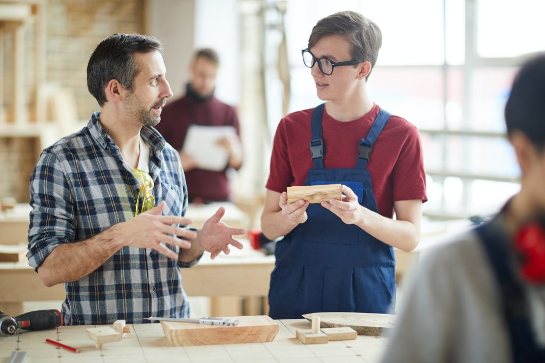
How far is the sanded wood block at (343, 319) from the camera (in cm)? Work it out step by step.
Opposite edges: (303, 317), (394, 321)
Real span ≈ 31.6 cm
Apparent span = sqrt((394 - 303)^2 + (321 - 317)^2) = 91 px
Focal length ≈ 640 px
Depth = focal length * real span / apparent span = 640 * 31.6 / 91 = 222.2 cm
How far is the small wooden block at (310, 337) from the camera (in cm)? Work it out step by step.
Opposite edges: (295, 337), (328, 337)
Real span ≈ 10.3 cm
Apparent span = 328 - 295 = 33 px
Depth = focal length * real span / apparent span = 640 * 10.3 / 33 = 199.8 cm
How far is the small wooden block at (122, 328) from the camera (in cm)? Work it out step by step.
Opposite edges: (116, 320), (128, 334)
Real span ≈ 5.9 cm
Apparent span = sqrt((128 - 116)^2 + (334 - 320)^2) = 18 px
Depth = focal length * real span / apparent span = 640 * 5.9 / 18 = 209.8 cm
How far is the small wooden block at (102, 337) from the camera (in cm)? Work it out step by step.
Opposite edges: (89, 338), (122, 334)
Real span ≈ 10.0 cm
Apparent span = sqrt((122 - 89)^2 + (338 - 334)^2) = 33 px
Depth = focal length * real span / apparent span = 640 * 10.0 / 33 = 193.9 cm
